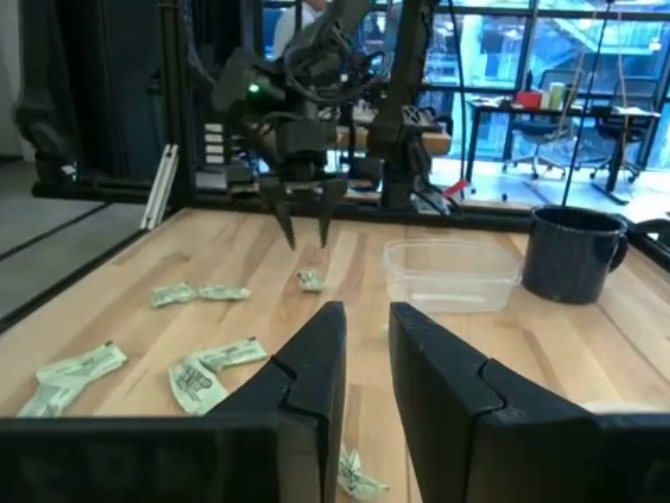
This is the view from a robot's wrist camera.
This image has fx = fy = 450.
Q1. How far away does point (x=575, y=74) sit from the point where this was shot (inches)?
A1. About 145.4 in

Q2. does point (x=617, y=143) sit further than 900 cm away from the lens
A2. Nope

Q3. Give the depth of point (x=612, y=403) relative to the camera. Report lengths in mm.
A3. About 357 mm

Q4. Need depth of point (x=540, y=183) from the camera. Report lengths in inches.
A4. About 149.7 in

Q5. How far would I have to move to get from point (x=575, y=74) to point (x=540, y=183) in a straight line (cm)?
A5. About 92.0 cm

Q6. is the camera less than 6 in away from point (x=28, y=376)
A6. Nope

